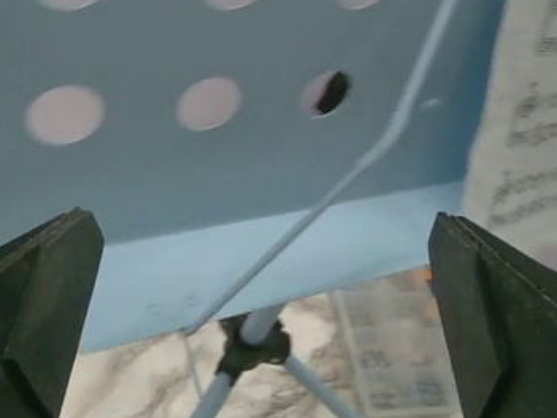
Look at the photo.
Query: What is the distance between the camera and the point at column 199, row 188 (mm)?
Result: 208 mm from the camera.
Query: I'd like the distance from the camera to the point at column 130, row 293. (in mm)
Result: It's roughly 209 mm from the lens.
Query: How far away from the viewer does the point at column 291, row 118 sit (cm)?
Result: The camera is 20.7 cm from the point at column 291, row 118.
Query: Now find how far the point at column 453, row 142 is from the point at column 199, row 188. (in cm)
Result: It comes to 11.5 cm.
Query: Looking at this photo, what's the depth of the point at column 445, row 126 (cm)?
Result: 25.0 cm from the camera.
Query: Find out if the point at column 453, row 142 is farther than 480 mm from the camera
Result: no
